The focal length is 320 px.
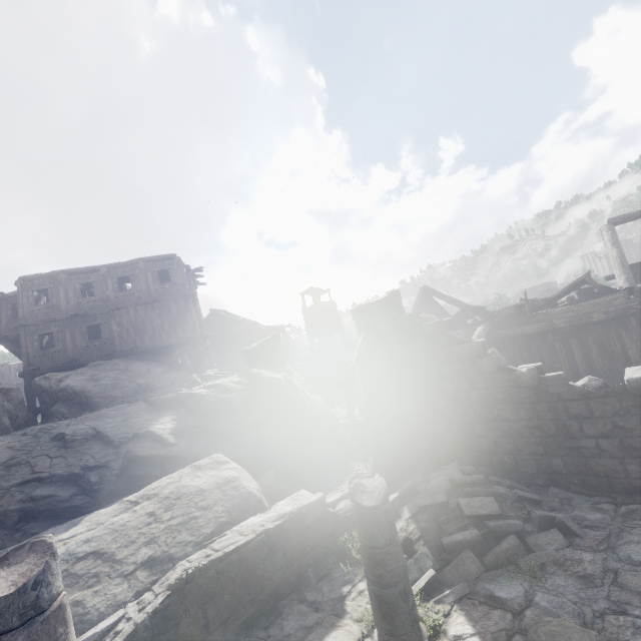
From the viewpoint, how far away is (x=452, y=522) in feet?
20.6

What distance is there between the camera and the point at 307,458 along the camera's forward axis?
550 inches

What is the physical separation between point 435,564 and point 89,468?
35.8ft

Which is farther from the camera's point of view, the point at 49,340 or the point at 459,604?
the point at 49,340

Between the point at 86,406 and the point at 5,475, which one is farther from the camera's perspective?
the point at 86,406

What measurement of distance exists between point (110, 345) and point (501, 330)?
835 inches

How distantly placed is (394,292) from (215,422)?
30.9 ft

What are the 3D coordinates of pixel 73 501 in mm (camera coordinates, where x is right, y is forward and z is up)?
(-7733, 10039, -5663)

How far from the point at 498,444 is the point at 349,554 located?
15.0 ft

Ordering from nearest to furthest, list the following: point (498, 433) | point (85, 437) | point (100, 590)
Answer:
1. point (100, 590)
2. point (498, 433)
3. point (85, 437)

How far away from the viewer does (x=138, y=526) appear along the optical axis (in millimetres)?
7547

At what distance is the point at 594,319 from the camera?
1134cm

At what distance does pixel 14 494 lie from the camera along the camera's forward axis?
9.85m

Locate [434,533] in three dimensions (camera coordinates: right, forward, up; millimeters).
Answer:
(2148, 6055, -4021)

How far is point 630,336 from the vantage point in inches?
424

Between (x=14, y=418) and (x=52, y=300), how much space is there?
7.91 metres

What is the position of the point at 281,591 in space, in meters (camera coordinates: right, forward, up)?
(-0.72, 5.98, -5.06)

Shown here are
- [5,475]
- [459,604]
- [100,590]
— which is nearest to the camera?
[459,604]

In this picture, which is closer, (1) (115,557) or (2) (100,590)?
(2) (100,590)

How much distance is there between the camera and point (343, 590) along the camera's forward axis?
5809 millimetres

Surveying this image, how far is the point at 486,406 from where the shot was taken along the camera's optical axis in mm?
8281

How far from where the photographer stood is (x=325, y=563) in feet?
21.6

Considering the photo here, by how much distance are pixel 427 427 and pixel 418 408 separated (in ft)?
1.92
